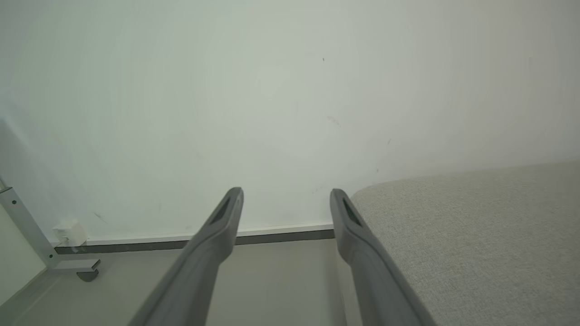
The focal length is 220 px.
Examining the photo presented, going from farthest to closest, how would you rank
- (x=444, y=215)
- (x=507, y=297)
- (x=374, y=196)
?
(x=374, y=196) → (x=444, y=215) → (x=507, y=297)

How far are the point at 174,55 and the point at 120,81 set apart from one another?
0.622 ft

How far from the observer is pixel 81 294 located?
0.725 metres

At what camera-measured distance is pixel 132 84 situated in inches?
24.58

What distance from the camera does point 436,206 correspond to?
0.345 m

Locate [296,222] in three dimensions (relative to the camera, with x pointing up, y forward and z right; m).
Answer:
(-0.154, 0.808, 0.026)

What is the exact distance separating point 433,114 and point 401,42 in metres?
0.219

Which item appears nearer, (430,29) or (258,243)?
(430,29)

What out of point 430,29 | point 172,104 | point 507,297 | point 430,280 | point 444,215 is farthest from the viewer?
point 172,104

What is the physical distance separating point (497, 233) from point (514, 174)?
0.203 m

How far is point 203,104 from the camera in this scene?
0.640 m

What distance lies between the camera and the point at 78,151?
28.49 inches

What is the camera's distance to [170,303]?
5.6 centimetres

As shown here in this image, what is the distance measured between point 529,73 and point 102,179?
53.74 inches

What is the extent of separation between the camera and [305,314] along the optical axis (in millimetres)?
587

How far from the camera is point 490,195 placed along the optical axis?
0.336 metres

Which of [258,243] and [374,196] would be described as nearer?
[374,196]

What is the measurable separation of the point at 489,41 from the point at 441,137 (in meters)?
0.262

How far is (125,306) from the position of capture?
2.202ft

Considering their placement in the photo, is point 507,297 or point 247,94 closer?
point 507,297

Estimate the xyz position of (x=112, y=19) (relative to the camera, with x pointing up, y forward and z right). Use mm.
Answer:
(426, 552, -466)

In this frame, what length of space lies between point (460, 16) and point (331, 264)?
76.5 centimetres

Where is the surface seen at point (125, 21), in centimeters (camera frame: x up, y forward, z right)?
(41.9, 55.4, -42.9)
